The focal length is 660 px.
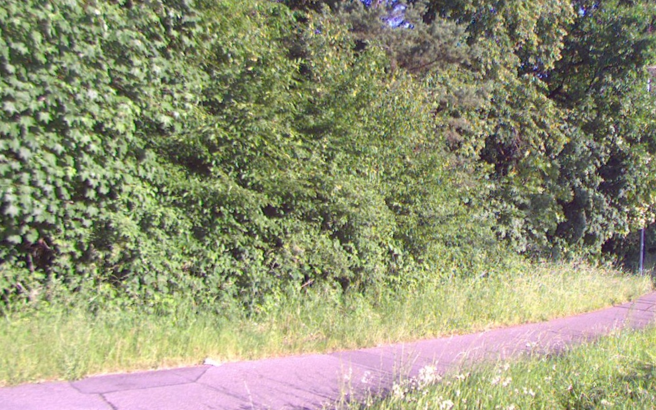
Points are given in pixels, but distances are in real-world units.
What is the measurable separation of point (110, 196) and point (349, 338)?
12.5 feet

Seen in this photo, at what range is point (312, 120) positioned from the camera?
416 inches

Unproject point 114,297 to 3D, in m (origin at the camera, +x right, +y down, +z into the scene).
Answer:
(-2.70, 1.15, 8.65)

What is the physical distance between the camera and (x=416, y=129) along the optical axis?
45.8ft

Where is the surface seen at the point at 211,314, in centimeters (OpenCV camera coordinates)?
(-158, 144, 908)

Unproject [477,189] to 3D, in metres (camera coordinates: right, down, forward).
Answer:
(3.63, -0.36, 15.73)

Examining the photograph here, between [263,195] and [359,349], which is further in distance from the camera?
[263,195]

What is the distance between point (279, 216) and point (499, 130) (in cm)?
1083

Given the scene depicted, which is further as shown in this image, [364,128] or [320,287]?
[364,128]

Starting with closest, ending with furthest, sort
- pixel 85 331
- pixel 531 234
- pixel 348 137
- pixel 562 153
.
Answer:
1. pixel 85 331
2. pixel 348 137
3. pixel 531 234
4. pixel 562 153

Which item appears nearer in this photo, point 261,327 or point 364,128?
point 261,327

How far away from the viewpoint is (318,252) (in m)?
10.5

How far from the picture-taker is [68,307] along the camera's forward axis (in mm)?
8287

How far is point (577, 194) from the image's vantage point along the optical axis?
69.4 ft

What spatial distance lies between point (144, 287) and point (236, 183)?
203 centimetres

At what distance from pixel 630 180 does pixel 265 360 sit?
54.1ft

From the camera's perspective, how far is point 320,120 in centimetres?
1046

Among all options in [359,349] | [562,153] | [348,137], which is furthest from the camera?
[562,153]

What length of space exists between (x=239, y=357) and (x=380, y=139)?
5946 mm

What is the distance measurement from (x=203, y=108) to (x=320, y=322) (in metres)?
3.40

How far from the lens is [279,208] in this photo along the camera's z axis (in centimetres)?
1041

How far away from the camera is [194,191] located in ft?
30.7

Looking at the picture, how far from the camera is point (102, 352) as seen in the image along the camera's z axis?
712 cm
